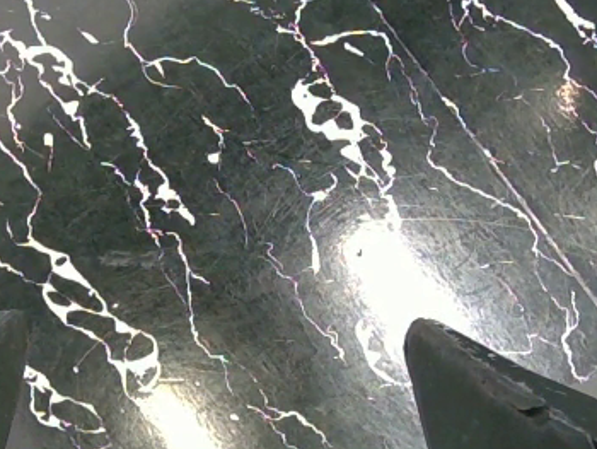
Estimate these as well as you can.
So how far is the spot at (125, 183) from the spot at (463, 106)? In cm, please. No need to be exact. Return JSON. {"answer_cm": 18}
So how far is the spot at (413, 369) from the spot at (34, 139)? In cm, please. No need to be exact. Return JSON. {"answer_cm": 27}
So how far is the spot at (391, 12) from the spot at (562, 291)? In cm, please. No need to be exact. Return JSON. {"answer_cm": 16}
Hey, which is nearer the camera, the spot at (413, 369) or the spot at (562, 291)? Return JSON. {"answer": "spot at (413, 369)"}
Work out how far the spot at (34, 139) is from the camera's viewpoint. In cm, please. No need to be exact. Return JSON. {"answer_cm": 35}
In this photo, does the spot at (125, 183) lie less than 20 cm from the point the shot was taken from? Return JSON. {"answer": false}
